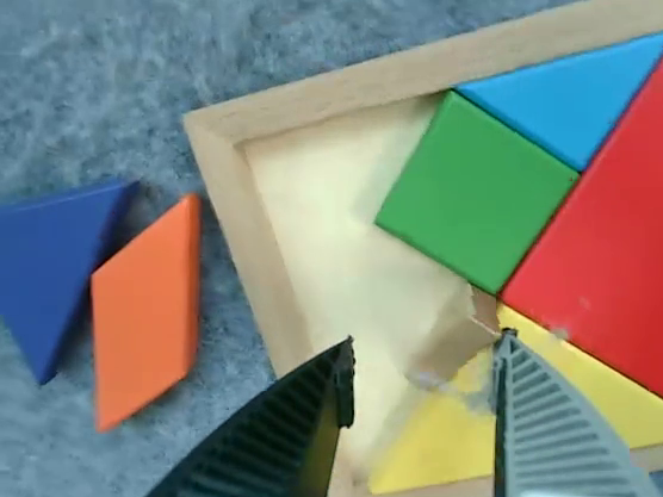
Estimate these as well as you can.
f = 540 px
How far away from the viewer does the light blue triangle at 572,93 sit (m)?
Depth: 0.117 metres.
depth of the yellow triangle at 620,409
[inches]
Depth: 5.5 inches.
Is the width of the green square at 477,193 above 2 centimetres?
yes
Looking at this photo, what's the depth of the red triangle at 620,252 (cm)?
Roughly 12.7 centimetres.
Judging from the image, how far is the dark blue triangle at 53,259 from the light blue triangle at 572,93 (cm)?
They're about 12.9 centimetres apart.
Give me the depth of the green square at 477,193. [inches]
I'd say 4.9 inches.
